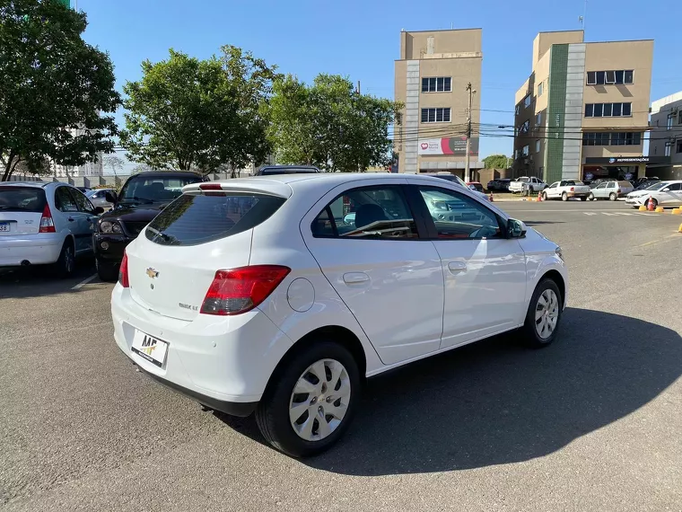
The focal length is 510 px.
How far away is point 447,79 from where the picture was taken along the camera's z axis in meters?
51.0

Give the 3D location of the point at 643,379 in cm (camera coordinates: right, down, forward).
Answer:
(254, 104, 432)

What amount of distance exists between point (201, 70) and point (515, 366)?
2001 centimetres

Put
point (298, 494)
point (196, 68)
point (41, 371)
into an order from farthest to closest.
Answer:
point (196, 68)
point (41, 371)
point (298, 494)

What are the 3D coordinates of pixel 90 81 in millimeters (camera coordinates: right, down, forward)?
(-6875, -4784, 14094)

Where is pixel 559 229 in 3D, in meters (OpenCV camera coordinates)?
(7.08, -0.86, 16.67)

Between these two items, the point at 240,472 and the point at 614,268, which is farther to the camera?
the point at 614,268

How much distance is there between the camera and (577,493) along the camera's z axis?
9.13ft

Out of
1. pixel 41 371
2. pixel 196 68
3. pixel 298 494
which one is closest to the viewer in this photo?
pixel 298 494

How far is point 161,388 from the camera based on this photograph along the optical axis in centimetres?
411

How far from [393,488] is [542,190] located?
1738 inches

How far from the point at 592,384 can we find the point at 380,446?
206cm

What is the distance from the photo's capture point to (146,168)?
2577 cm

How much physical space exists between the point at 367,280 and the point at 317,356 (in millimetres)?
590

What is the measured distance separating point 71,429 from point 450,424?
2582 mm

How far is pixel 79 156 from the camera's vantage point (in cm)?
1466

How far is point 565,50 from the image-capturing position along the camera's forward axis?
50.5m

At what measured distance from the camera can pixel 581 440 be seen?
3.33 m

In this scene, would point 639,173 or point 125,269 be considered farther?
point 639,173

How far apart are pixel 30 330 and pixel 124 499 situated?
12.5 feet

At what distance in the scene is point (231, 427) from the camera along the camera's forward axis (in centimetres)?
354

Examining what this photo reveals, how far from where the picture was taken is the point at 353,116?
91.5 ft
